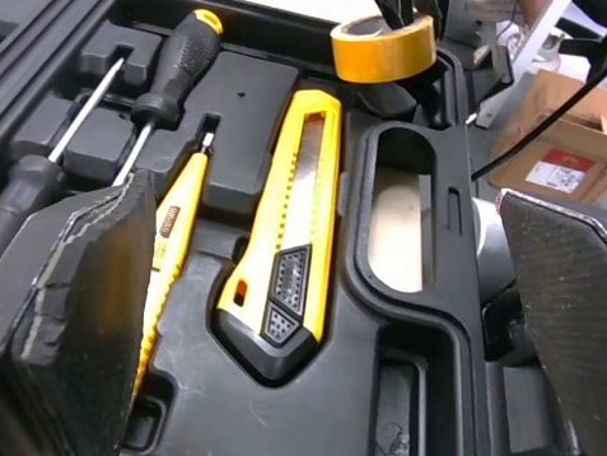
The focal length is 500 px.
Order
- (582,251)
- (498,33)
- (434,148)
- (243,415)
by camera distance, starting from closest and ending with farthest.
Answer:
(582,251)
(243,415)
(434,148)
(498,33)

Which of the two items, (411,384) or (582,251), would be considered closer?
(582,251)

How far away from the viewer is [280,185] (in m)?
0.194

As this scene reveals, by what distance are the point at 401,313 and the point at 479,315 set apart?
2.7cm

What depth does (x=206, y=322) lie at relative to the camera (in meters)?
0.153

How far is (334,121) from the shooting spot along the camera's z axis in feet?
0.740

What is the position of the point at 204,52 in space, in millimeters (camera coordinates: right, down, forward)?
(-46, -81, 231)

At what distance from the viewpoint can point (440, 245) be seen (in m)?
0.181

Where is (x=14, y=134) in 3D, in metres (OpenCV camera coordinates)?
(-0.107, -0.035, 0.183)

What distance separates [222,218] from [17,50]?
0.372 feet

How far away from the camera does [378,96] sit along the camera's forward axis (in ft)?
0.773

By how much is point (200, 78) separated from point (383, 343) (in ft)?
0.473

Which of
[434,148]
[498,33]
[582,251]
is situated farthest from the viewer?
[498,33]

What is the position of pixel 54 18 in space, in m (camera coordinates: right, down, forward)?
(-0.113, -0.095, 0.223)

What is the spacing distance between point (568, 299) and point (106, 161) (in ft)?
0.526

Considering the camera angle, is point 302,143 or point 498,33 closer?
point 302,143

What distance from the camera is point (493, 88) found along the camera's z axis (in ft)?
0.726

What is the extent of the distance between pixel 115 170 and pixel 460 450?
14.8cm

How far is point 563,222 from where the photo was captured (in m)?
0.080

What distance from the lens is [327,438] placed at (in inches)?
5.36

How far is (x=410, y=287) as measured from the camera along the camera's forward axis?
0.623 feet

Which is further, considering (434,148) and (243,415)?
(434,148)

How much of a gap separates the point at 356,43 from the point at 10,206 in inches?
5.74
